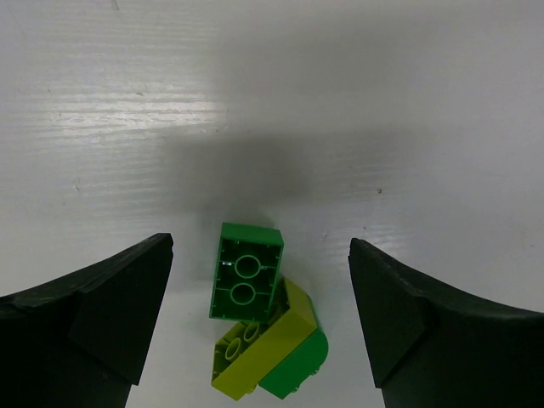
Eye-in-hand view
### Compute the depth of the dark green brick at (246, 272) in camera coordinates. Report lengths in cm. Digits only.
17.0

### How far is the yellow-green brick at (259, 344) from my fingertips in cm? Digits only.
5.9

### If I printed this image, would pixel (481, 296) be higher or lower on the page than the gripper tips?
lower

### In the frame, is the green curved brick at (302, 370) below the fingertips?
yes

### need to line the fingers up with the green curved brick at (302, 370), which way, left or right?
right

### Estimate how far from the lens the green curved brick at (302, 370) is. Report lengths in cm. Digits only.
18.1

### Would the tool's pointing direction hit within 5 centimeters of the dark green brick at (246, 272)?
yes

